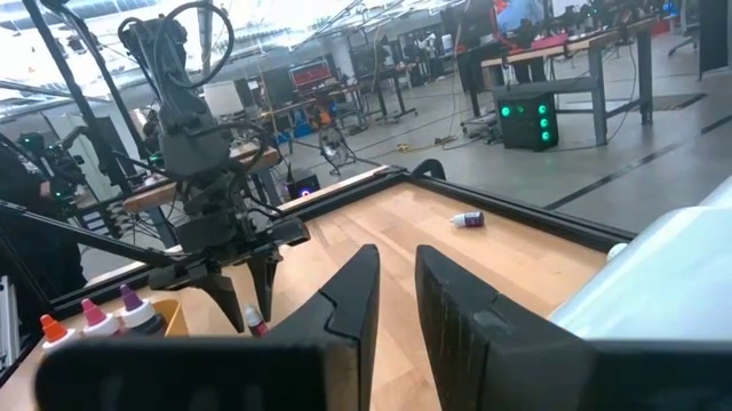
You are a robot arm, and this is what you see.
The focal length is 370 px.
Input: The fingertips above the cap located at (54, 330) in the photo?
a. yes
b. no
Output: a
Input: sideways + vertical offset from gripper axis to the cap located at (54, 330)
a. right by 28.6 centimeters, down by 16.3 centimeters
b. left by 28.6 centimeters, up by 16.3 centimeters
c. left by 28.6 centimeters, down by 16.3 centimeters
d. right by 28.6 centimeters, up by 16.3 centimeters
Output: c
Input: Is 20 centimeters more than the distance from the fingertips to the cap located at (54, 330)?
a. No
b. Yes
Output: a
